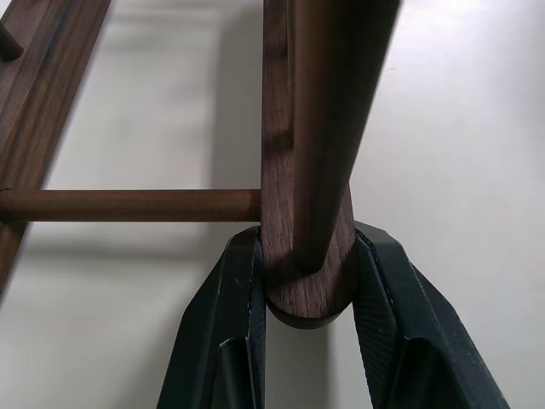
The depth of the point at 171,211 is 9.8cm.
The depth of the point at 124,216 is 10.0cm.
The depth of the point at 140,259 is 11.6cm.
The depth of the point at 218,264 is 7.4cm.
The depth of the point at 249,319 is 6.2cm.
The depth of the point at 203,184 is 13.4cm.
